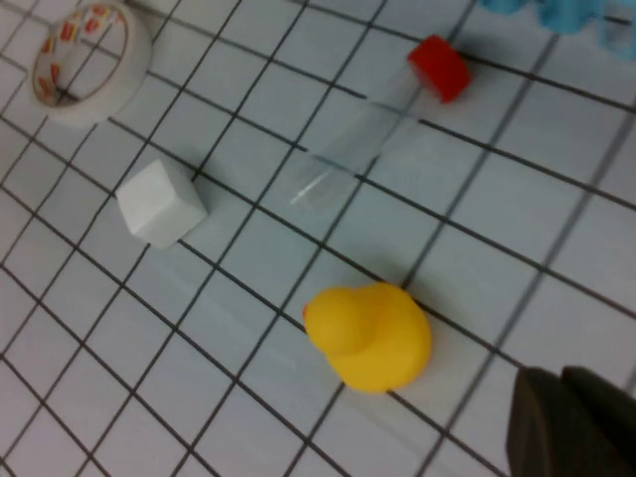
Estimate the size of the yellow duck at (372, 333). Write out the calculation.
True span ≈ 5.5 cm
Endpoints: (336, 287), (410, 380)
Apparent span = √((410 - 336)² + (380 - 287)²) = 119 px
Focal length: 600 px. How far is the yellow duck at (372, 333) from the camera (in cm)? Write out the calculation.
Depth = focal length × true span / apparent span = 600 × 5.5 / 119 = 27.7 cm
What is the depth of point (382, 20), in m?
0.375
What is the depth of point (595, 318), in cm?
27.4
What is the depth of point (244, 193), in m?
0.374
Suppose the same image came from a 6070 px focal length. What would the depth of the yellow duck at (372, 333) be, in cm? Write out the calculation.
Depth = focal length × true span / apparent span = 6070 × 5.5 / 119 = 280.5 cm
